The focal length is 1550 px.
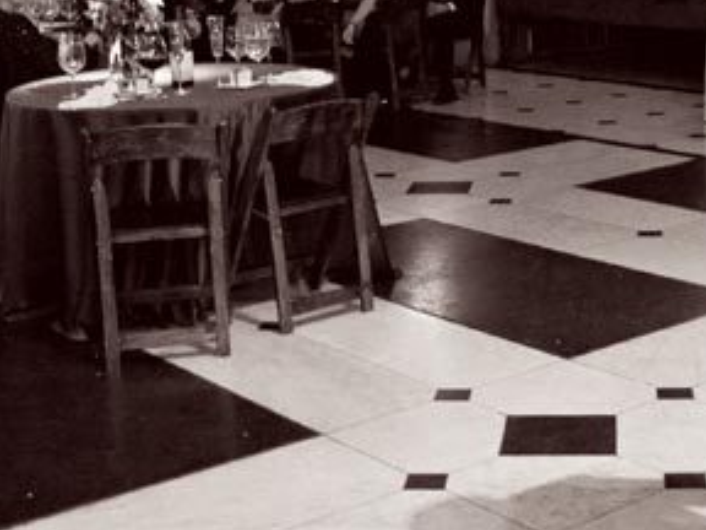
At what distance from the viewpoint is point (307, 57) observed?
9837 mm

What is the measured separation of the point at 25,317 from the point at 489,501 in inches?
96.2

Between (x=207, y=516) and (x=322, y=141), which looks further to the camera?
(x=322, y=141)

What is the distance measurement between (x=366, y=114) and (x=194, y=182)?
0.68 metres

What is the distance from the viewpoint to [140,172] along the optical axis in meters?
5.45

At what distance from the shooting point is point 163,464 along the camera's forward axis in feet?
13.7

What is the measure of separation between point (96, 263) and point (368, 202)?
38.6 inches

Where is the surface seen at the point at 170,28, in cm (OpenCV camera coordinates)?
(-67, -87, 574)

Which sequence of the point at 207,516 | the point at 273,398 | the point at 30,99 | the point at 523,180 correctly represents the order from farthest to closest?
1. the point at 523,180
2. the point at 30,99
3. the point at 273,398
4. the point at 207,516

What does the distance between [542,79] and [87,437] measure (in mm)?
7696

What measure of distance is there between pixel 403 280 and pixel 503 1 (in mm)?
6968

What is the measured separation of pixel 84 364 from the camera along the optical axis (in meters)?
5.09

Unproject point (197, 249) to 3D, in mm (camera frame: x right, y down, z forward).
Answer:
(-536, -59, 5457)

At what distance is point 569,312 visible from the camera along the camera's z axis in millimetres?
5373

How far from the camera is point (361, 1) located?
391 inches

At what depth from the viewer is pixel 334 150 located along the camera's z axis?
5.80m

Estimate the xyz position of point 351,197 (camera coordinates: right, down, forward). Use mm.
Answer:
(-2, -241, 5517)

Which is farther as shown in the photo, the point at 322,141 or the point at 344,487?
the point at 322,141

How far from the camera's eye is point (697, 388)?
4.50 metres

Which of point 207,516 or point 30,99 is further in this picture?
point 30,99

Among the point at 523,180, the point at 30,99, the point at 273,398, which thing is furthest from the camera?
the point at 523,180

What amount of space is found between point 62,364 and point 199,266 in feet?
1.89

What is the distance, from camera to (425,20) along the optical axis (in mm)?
10222
